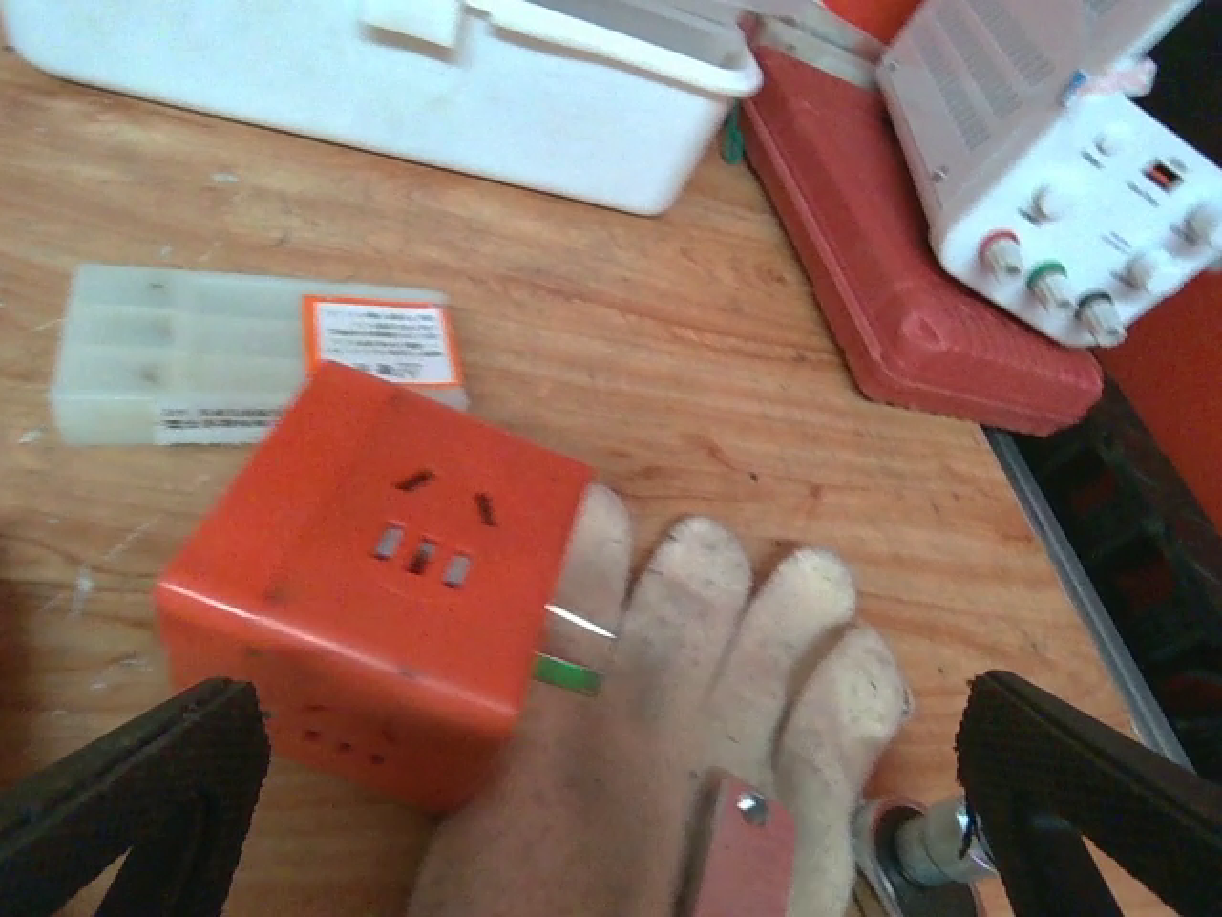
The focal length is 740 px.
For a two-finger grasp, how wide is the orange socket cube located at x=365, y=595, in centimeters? I'd say 5.7 cm.
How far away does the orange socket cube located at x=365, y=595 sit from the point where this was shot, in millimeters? Depth: 119 mm.
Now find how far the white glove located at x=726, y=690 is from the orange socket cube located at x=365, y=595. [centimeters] ~10.6 cm
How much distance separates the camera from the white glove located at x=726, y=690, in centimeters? 19.0 cm, roughly.
